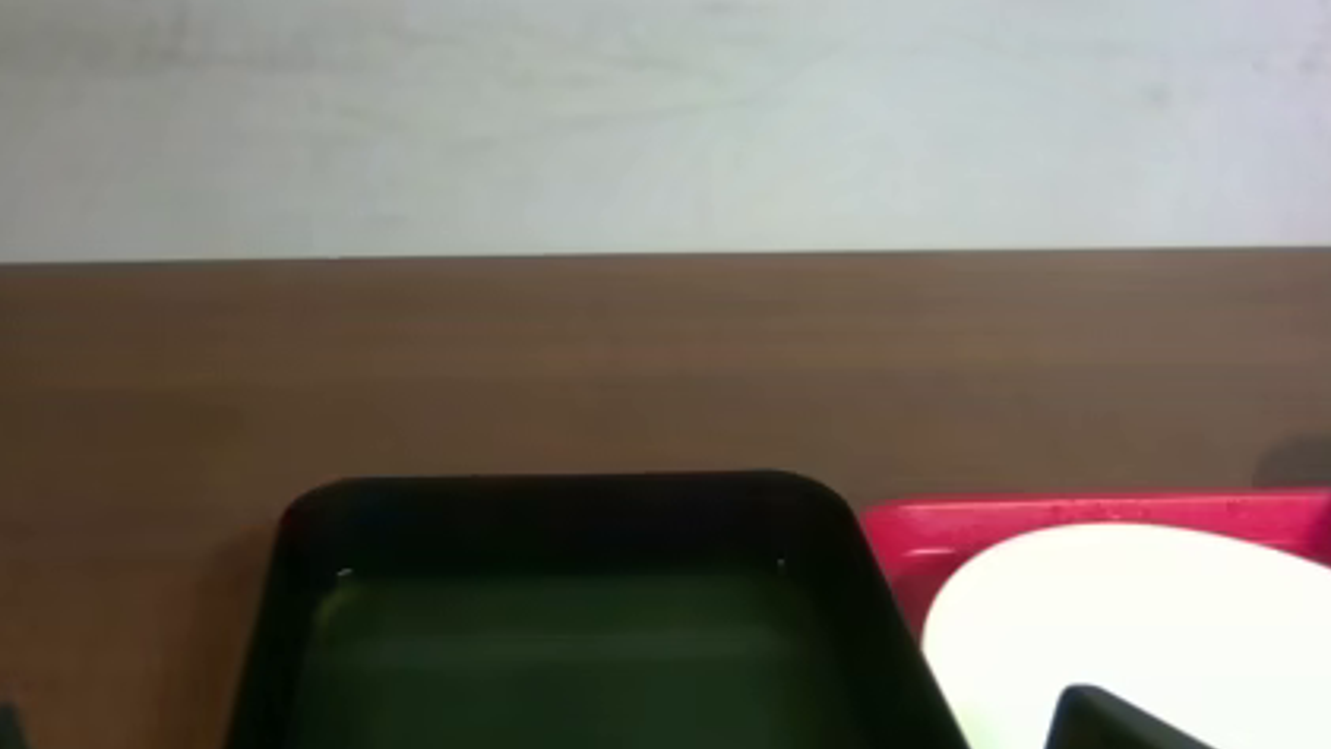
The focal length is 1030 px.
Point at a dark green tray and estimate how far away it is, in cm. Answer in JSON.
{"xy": [583, 624], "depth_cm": 34.2}
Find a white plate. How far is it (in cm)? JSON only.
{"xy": [1319, 681], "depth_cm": 32.2}
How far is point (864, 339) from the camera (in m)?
0.535
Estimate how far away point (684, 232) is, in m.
0.627
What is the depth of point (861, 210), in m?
0.627
